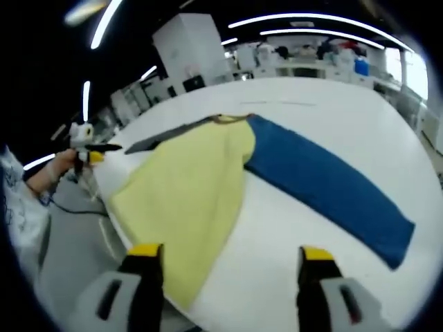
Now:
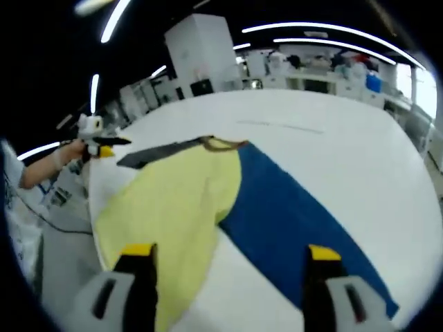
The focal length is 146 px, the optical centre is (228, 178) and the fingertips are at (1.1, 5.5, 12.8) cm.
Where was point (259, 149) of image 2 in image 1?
[264, 118]
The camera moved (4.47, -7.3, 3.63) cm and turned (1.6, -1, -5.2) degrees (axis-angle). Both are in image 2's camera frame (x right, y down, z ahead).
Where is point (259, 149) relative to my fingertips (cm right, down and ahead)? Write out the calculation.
Same point in image 1: (264, 118)
Lens distortion: too large to triangulate
Depth by eye: about 30.6 cm
Right of the camera: about 6.7 cm
Down from the camera: about -6.2 cm
Offset = (right, down, depth) - fingertips = (6.7, -6.2, 30.6) - (1.1, 5.5, 12.8) = (5.6, -11.7, 17.8) cm
Between the fingers? no
